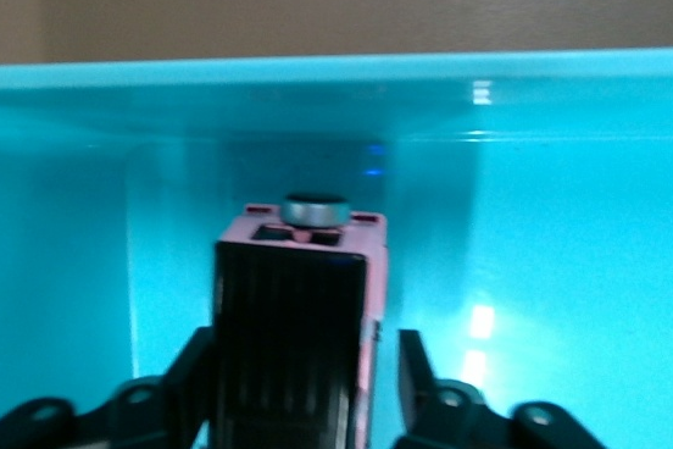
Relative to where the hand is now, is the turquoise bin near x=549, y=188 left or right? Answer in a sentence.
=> To bring the tool in line with the turquoise bin near x=549, y=188, nudge it right.
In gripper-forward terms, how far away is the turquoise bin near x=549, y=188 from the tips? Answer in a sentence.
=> Along where the gripper points, the separation between its tips and the turquoise bin near x=549, y=188 is 1.7 centimeters.
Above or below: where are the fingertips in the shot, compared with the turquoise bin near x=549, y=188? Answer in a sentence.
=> In the shot, the fingertips are below the turquoise bin near x=549, y=188.
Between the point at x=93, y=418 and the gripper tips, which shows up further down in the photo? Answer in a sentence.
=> In the photo, the point at x=93, y=418 appears further down.
